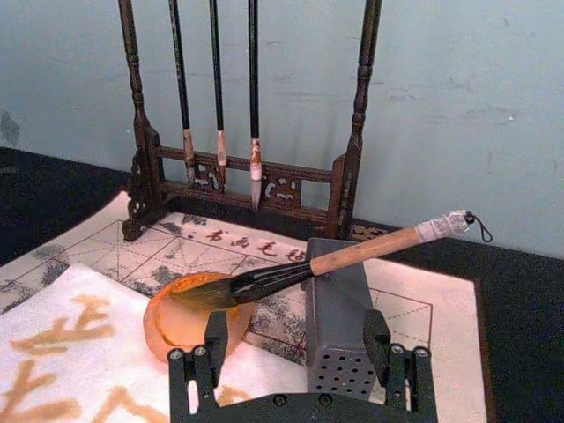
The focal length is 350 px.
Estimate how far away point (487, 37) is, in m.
0.346
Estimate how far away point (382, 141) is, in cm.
43.4
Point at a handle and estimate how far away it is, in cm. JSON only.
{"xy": [451, 224], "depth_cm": 22.7}
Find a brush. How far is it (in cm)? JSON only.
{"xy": [253, 285], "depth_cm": 28.1}
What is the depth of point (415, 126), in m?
0.410
